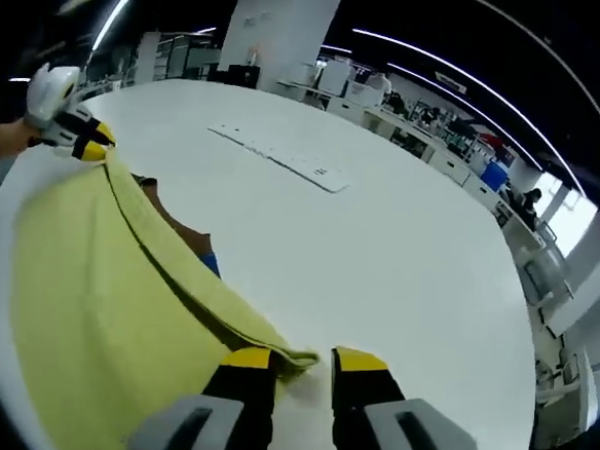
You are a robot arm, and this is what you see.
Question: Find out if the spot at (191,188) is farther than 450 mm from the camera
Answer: No

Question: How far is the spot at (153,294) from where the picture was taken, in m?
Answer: 0.115 m

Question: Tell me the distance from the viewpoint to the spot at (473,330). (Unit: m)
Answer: 0.165 m

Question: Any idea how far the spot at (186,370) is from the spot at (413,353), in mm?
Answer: 165 mm

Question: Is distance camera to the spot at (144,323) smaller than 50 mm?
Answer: No

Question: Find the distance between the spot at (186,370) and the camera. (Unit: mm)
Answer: 89 mm

